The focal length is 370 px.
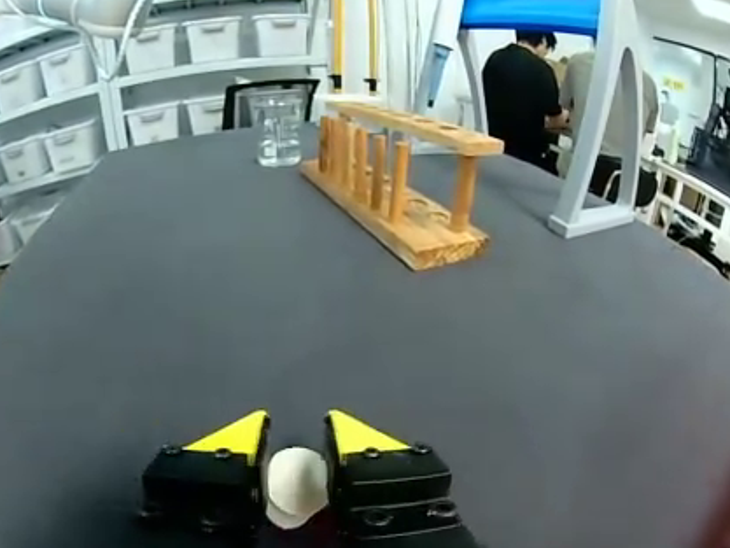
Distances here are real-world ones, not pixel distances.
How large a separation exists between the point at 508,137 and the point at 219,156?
1518 mm

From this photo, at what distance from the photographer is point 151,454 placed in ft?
0.369

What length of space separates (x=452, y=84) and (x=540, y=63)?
1370 millimetres

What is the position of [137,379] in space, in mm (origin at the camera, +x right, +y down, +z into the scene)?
(-104, 50, 144)

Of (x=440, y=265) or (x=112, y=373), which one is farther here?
(x=440, y=265)

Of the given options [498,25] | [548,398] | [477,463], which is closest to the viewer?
[477,463]

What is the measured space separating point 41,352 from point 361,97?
0.686 meters

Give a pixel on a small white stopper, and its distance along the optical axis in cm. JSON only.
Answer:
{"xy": [294, 485], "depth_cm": 8.9}

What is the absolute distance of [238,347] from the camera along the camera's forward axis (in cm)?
17.1

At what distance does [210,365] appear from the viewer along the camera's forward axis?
158mm

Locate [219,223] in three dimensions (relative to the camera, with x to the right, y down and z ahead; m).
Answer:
(-0.122, -0.044, 0.295)

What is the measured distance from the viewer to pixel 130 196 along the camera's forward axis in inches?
14.10

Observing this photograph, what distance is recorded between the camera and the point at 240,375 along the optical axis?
0.508 feet

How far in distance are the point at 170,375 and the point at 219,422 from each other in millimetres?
39

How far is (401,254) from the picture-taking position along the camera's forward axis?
0.252m

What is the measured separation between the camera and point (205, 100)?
154.9 cm

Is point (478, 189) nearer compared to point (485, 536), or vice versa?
point (485, 536)

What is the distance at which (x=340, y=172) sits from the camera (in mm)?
349
